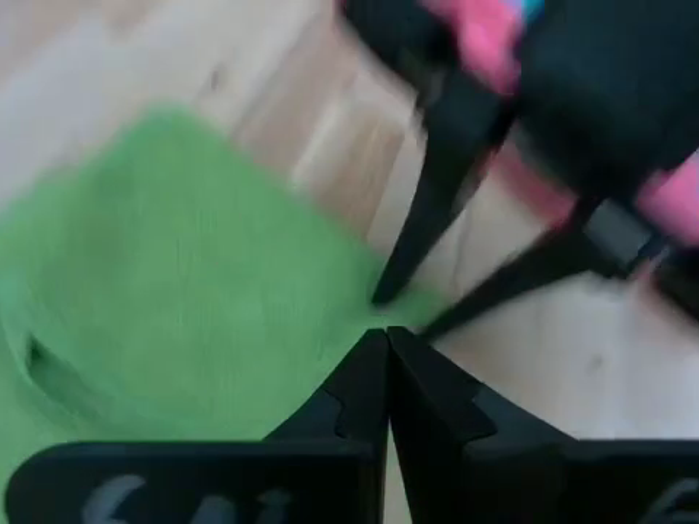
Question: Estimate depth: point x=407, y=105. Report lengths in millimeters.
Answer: 282 millimetres from the camera.

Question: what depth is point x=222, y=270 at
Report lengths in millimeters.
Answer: It's about 188 millimetres away.

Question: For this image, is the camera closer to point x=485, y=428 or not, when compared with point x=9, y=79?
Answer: yes

